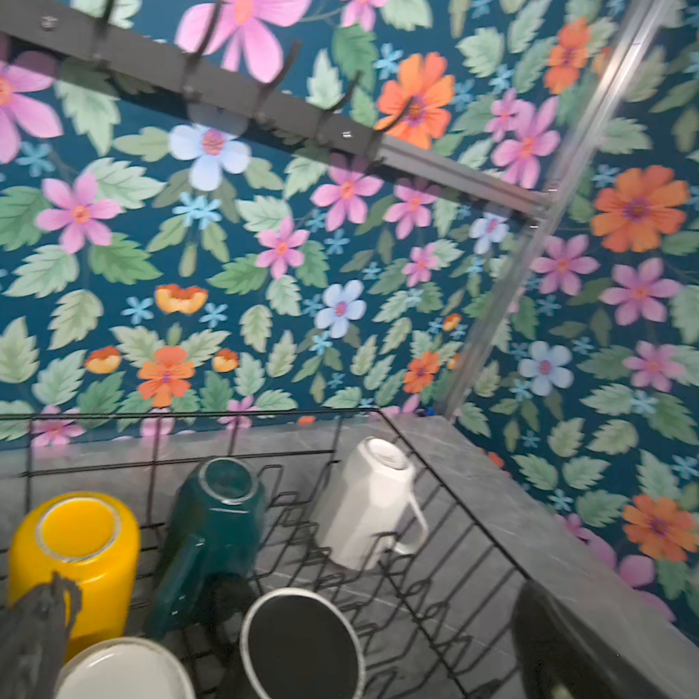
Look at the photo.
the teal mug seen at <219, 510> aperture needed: 72 millimetres
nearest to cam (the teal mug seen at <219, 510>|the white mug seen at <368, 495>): the teal mug
